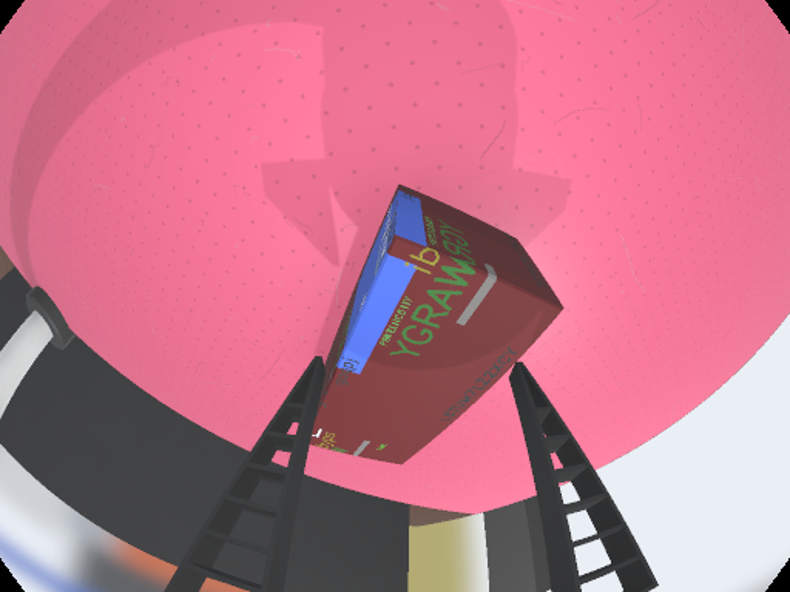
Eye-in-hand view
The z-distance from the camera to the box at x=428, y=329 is 9 centimeters.
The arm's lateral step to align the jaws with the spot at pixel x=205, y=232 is 11 centimeters to the left.
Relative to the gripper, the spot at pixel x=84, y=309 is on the left.
